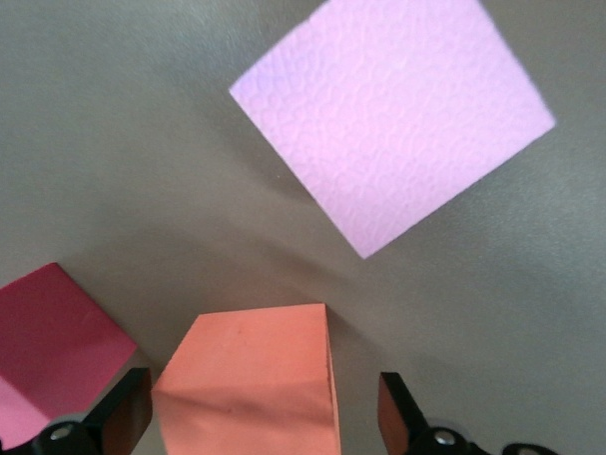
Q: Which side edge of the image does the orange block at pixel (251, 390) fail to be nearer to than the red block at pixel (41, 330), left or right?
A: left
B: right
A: A
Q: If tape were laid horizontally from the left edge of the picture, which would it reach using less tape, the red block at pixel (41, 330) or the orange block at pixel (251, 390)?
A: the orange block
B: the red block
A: B
